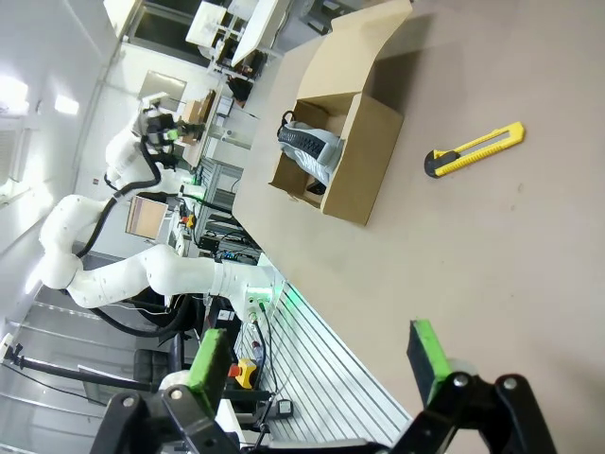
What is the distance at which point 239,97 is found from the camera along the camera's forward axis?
4.870 meters

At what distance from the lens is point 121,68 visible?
16.234 feet

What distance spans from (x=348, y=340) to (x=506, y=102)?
1.286 feet

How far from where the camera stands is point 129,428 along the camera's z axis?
7.8cm

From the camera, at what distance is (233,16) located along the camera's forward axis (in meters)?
4.207

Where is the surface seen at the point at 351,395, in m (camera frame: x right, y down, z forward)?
(0.100, 0.335, 0.650)

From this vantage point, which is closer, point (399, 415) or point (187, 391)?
point (187, 391)

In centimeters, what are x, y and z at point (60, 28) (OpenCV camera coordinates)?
(-243.4, -205.4, 234.2)

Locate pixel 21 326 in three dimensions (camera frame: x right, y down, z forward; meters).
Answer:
(-3.477, 1.142, 3.076)

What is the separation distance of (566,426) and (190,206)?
2619 millimetres

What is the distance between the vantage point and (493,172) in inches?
13.13

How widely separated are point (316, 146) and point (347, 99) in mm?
108

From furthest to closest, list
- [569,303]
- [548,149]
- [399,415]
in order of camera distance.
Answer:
[399,415] > [548,149] > [569,303]

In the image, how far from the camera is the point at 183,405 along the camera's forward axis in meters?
0.089

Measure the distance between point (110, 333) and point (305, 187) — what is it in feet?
14.563

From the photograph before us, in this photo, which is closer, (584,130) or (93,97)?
(584,130)

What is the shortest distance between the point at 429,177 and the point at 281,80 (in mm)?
787

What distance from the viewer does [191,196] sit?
7.662 feet

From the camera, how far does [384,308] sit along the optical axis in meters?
0.446

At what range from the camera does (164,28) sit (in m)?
5.055

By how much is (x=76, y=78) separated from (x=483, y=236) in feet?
16.066

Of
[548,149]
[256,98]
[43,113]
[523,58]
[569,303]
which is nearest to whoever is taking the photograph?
[569,303]

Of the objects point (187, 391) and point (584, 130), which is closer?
point (187, 391)
